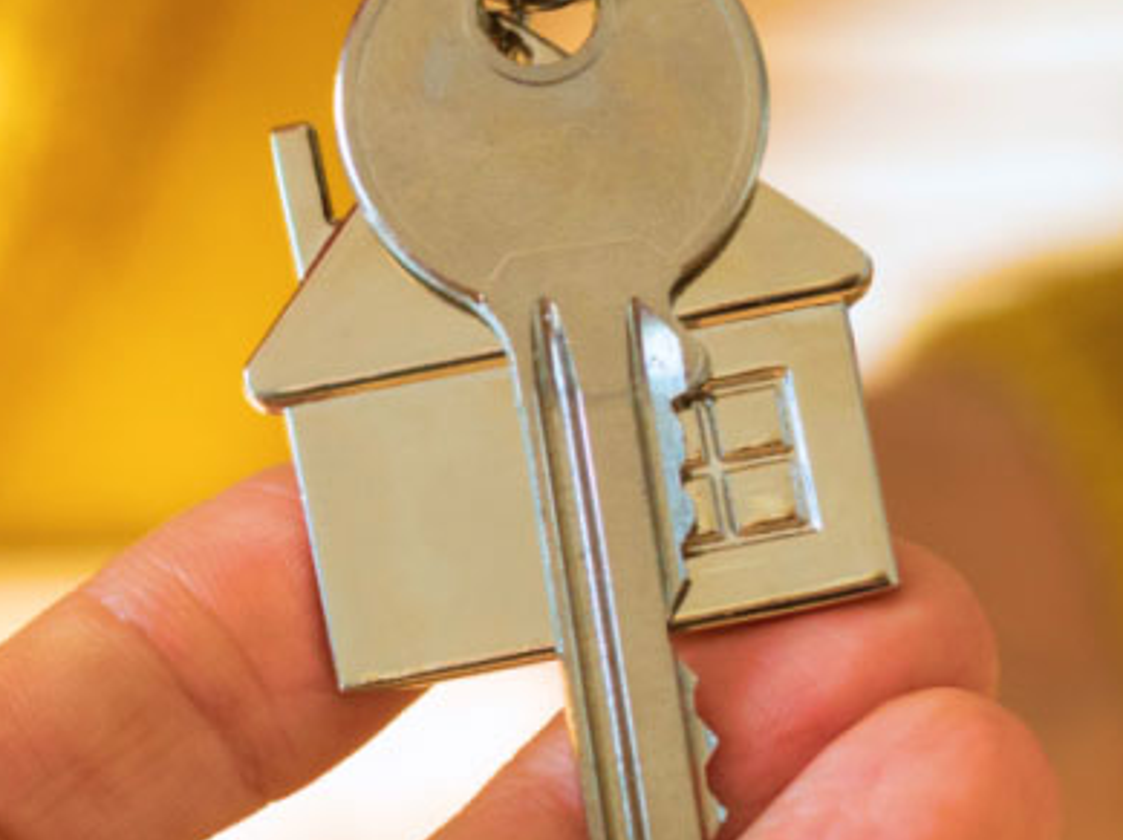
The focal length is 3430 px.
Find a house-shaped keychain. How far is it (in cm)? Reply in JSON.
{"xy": [466, 448], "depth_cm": 18.2}
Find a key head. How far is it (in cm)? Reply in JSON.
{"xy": [549, 122], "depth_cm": 18.4}
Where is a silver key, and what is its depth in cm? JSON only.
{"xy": [573, 298], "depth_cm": 18.1}
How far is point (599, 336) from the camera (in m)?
0.181
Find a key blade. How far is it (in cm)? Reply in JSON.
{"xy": [616, 616], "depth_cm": 17.9}
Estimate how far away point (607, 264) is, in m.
0.182
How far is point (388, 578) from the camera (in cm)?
18.0
